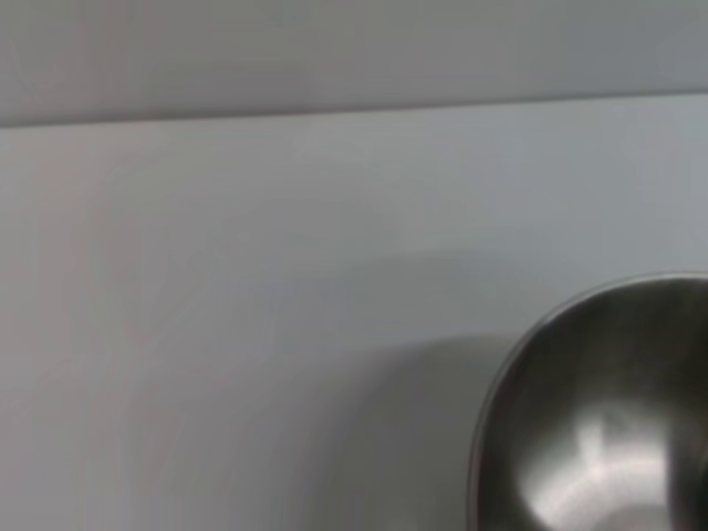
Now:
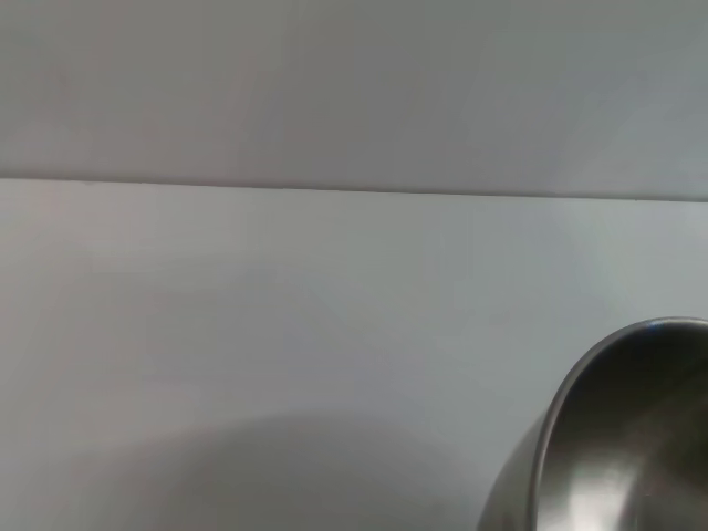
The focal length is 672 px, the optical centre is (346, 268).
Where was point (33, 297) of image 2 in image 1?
[363, 196]
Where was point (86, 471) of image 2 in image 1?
[418, 317]
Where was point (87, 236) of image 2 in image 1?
[396, 149]
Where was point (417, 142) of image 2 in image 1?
[693, 29]
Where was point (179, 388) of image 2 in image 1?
[481, 261]
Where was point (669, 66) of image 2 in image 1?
out of view
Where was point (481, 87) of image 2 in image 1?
out of view
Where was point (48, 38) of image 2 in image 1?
out of view
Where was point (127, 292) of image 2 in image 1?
[431, 189]
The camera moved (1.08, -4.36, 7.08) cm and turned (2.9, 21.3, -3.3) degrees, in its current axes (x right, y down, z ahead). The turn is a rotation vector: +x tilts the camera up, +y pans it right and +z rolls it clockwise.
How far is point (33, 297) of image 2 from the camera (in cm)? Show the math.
In image 1: (363, 196)
Lens distortion: small
Without the rotation = (363, 196) rotated by (-2.9, -21.3, 3.3) degrees = (107, 221)
Disparity in y = 221 - 297 = -76 px
Pixels from centre = 221 - 268 = -47 px
Depth = (focal length * move down - pixels from centre * move ahead) / disparity = (672 * (-4.36) - (-47) * 7.08) / (-76) = (-2929.92 - (-332.76)) / (-76) = -2597.16 / (-76) = 34.2 cm
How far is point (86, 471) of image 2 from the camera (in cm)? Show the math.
In image 1: (418, 317)
Lens distortion: small
Without the rotation = (418, 317) rotated by (-2.9, -21.3, 3.3) degrees = (159, 351)
Disparity in y = 351 - 471 = -120 px
Pixels from centre = 351 - 268 = 83 px
Depth = (focal length * move down - pixels from centre * move ahead) / disparity = (672 * (-4.36) - 83 * 7.08) / (-120) = (-2929.92 - 587.64) / (-120) = -3517.56 / (-120) = 29.3 cm
